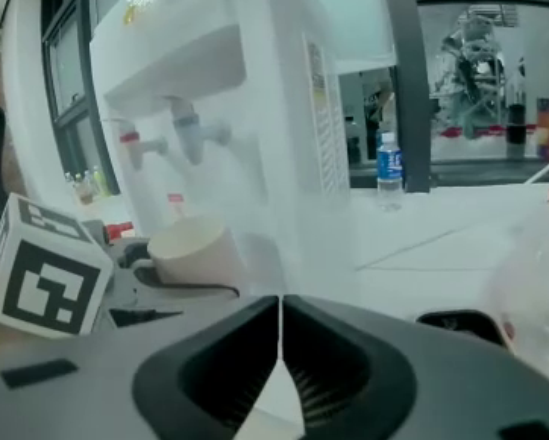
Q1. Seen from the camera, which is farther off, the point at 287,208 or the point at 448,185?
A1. The point at 448,185.

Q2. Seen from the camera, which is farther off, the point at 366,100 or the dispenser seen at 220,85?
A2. The point at 366,100.

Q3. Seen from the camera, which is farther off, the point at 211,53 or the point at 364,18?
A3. The point at 364,18.

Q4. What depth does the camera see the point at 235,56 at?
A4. 17.1cm.

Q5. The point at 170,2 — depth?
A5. 14.2cm.

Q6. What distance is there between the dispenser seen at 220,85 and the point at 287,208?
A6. 13.7cm.

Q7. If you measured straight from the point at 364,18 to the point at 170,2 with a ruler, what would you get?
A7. 66.8cm.

